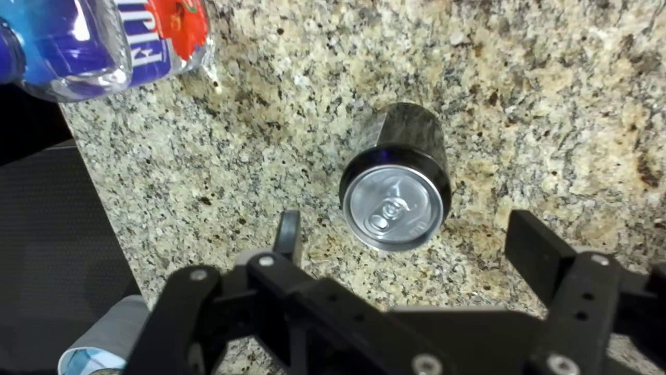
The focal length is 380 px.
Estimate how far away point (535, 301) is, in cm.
35.7
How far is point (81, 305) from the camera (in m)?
1.921
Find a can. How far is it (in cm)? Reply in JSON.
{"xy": [394, 193], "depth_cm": 20.5}
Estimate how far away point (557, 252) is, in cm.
12.6
